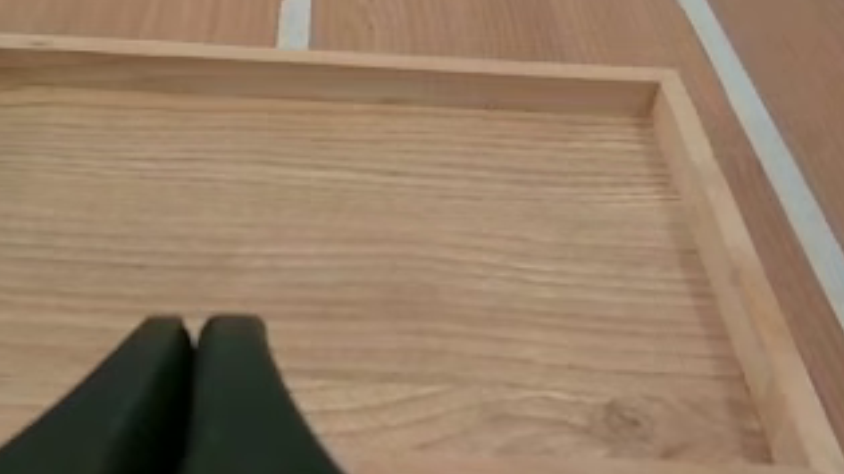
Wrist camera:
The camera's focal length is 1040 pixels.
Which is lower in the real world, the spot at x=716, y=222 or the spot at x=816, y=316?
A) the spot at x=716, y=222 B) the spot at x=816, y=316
B) the spot at x=816, y=316
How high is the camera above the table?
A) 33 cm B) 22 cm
B) 22 cm
